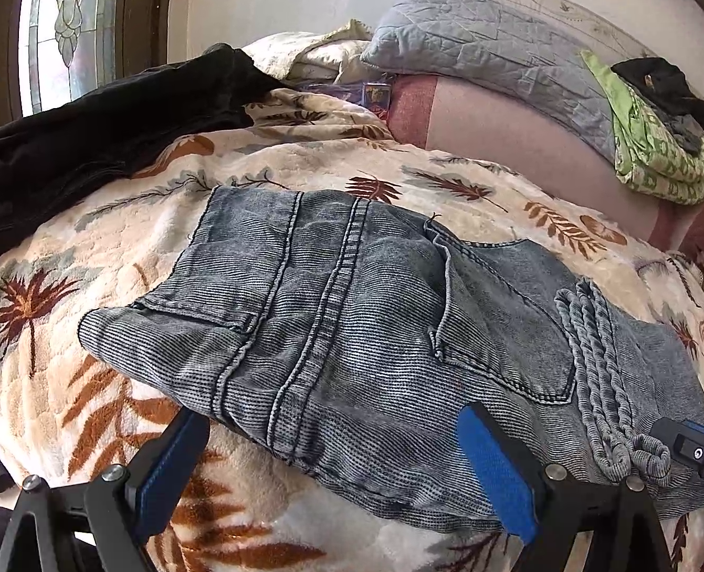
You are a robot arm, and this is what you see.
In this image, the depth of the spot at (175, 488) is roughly 0.068 meters.
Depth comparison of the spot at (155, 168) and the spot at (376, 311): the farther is the spot at (155, 168).
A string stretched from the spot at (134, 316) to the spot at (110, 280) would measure 0.100 meters.
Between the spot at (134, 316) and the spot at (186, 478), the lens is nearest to the spot at (186, 478).
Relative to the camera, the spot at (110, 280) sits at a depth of 0.169 meters.
